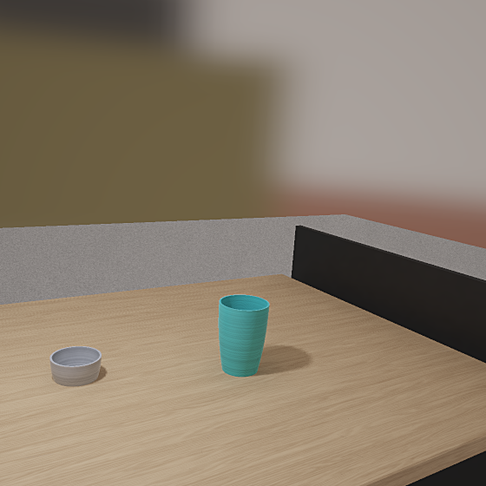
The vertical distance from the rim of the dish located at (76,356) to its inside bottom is 3.4 cm.
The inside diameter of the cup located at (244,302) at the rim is 8.3 cm.
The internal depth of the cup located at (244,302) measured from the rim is 12.3 cm.
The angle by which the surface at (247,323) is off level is 88°.
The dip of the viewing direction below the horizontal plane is 12°.
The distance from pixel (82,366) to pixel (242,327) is 26.7 cm.
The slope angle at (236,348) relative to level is 84°.
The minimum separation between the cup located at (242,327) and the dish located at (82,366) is 20.2 cm.
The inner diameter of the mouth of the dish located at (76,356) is 7.6 cm.
